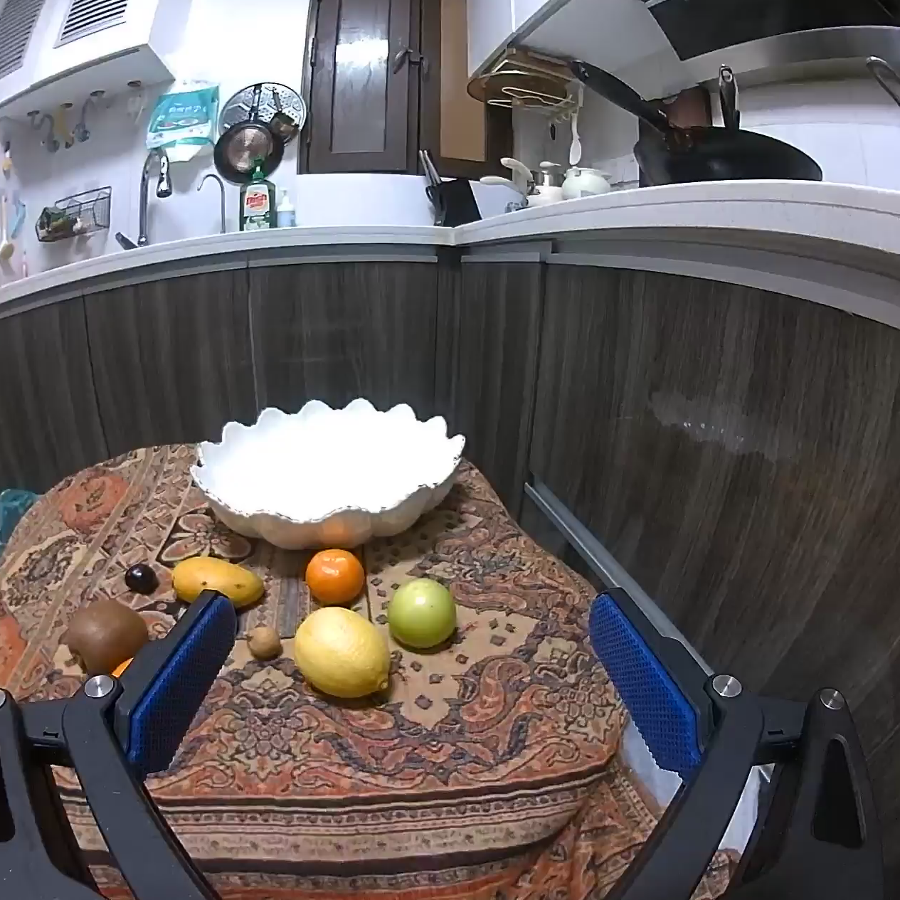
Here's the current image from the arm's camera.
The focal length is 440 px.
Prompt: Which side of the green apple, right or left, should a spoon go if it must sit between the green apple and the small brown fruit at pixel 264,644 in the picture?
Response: left

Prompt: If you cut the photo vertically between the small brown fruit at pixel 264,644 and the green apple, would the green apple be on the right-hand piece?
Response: yes

